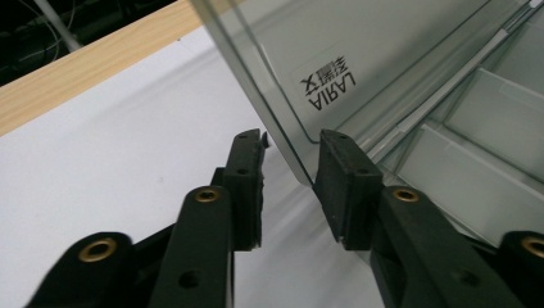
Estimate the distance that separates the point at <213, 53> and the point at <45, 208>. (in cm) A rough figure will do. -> 15cm
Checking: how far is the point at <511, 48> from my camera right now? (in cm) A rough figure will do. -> 15cm
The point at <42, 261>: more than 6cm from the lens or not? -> Yes
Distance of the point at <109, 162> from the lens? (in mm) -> 170mm
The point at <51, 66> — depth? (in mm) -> 264mm
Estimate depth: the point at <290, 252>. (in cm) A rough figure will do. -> 13cm
